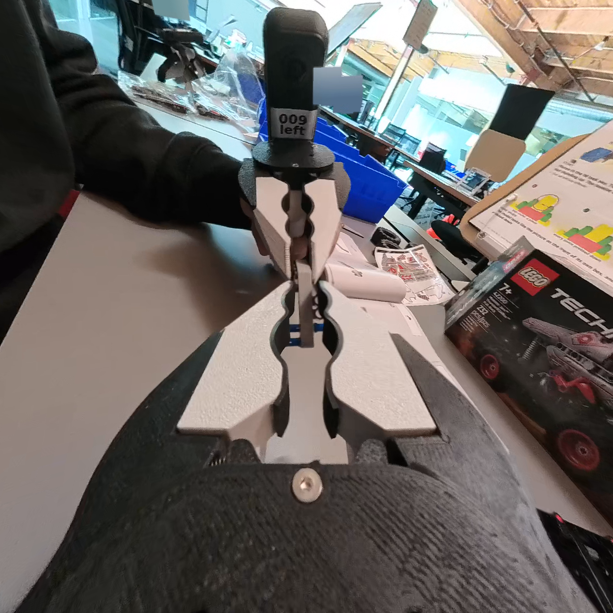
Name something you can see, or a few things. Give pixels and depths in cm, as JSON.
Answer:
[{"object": "instruction booklet", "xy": [365, 285], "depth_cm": 32.2}, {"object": "lego box", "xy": [547, 348], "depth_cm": 26.1}, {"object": "beam", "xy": [305, 315], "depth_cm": 14.6}, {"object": "sticker sheet", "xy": [408, 265], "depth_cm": 43.5}]

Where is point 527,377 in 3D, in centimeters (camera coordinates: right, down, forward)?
(23.6, 7.5, 27.4)

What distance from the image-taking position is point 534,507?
0.682ft

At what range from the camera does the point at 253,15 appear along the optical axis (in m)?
4.24

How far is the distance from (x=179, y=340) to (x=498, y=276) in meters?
0.35

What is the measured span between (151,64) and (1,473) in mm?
1428

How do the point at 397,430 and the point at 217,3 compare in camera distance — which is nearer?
the point at 397,430

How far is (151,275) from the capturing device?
22.3 centimetres

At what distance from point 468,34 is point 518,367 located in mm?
7296

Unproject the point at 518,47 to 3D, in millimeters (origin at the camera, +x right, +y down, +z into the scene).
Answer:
(3978, -4878, 4837)

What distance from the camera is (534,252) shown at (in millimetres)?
275

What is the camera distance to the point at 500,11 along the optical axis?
444.7 centimetres

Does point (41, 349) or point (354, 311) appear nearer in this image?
point (354, 311)

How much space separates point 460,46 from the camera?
4.88m

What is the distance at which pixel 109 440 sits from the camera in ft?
0.43

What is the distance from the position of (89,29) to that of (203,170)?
5.67m

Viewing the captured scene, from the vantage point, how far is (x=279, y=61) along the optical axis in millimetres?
181

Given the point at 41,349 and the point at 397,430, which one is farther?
the point at 41,349
